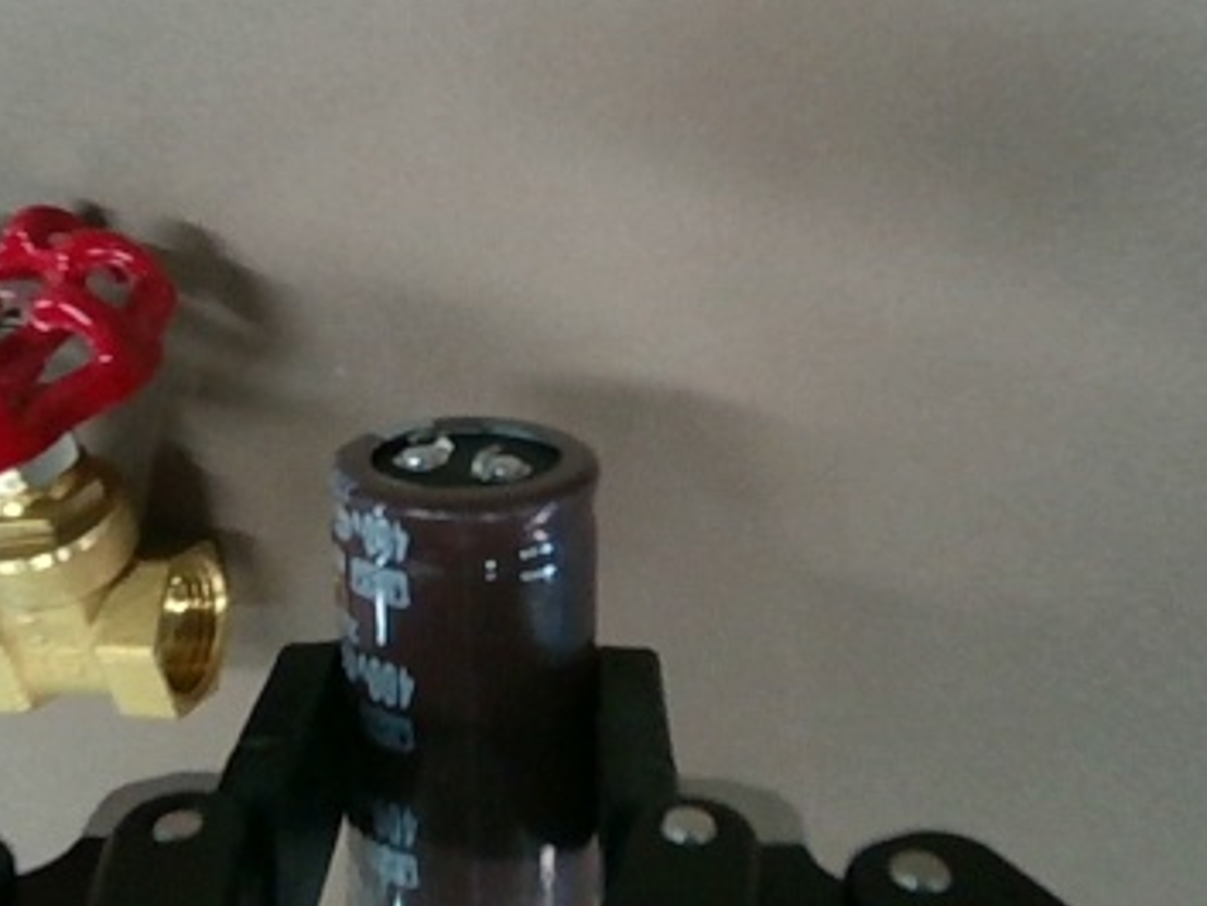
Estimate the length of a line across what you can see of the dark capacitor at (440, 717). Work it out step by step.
Real size ≈ 2.6 cm
Opposite edges: (358, 718), (594, 716)
Apparent size = √((594 - 358)² + (718 - 716)²) = 236 px
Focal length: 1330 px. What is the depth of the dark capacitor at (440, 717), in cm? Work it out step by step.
Distance = focal length × real size / apparent size = 1330 × 2.6 / 236 = 14.7 cm
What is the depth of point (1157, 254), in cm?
16.9
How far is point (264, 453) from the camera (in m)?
0.200
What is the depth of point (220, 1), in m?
0.181
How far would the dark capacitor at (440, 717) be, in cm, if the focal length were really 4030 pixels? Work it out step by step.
Distance = focal length × real size / apparent size = 4030 × 2.6 / 236 = 44.4 cm
